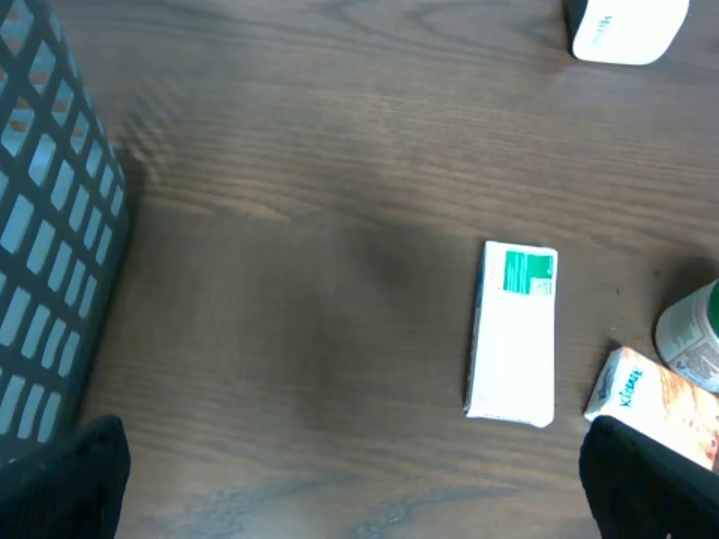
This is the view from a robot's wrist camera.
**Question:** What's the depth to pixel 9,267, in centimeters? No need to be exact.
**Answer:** ~21 centimeters

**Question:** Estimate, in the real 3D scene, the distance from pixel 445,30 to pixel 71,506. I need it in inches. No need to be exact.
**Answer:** ~20 inches

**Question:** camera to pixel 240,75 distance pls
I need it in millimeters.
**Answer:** ~442 millimeters

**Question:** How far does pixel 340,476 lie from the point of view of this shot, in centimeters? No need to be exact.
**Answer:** ~31 centimeters

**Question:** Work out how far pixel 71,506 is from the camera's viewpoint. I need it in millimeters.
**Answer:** ~81 millimeters

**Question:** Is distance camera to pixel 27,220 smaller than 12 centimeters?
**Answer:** no

